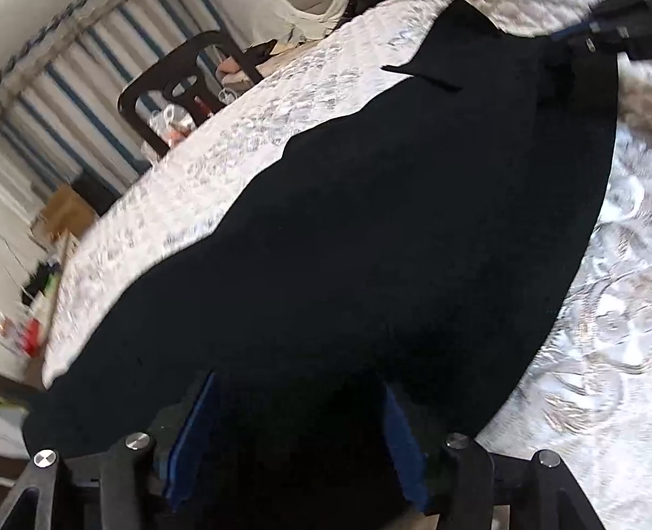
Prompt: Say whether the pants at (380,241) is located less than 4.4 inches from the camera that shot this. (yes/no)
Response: no

